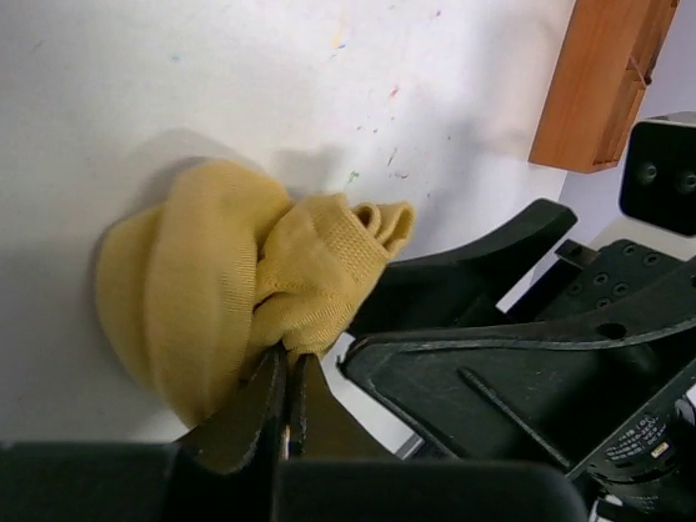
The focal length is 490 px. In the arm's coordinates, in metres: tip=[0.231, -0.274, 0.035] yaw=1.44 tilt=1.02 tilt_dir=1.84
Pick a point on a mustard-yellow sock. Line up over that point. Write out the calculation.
Mustard-yellow sock: at (219, 294)
Going straight down, the gripper lands at: (232, 332)
Error right in the picture: about -0.025 m
Error up in the picture: about 0.033 m
Picture right, in the arm's axes = (cos(yaw), sin(yaw)) = (cos(1.44), sin(1.44)) = (0.130, 0.991)
Picture up, in the arm's axes = (-sin(yaw), cos(yaw)) = (-0.991, 0.130)
Move = error right * picture right + error up * picture up = -0.025 * (0.130, 0.991) + 0.033 * (-0.991, 0.130) = (-0.036, -0.020) m
Goal = tip + move = (0.231, -0.274) + (-0.036, -0.020) = (0.195, -0.294) m
Length of the move = sqrt((-0.036)^2 + (-0.020)^2) = 0.041 m
Already lined up (within 0.02 m)? 0.041 >= 0.02, so no
